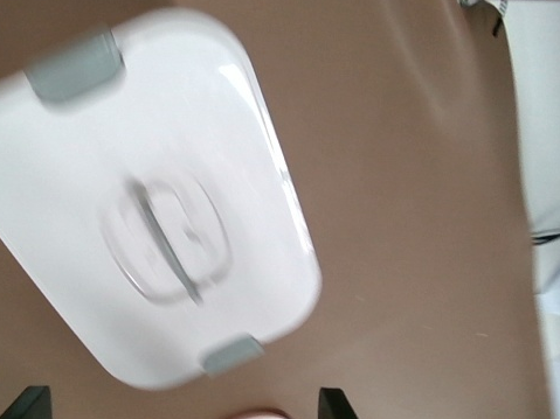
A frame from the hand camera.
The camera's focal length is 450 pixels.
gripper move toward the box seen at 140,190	Left by 48 mm, then up by 85 mm, then forward by 210 mm.
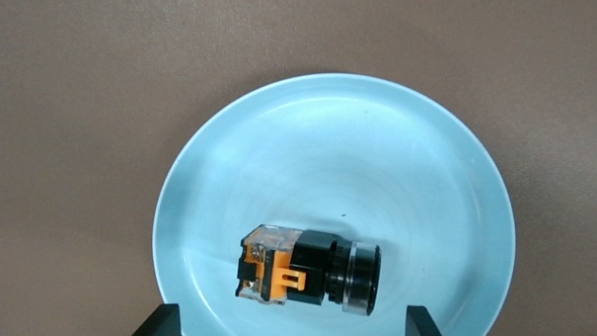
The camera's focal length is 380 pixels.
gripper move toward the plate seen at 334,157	Right by 19 mm, then up by 72 mm, then forward by 44 mm.
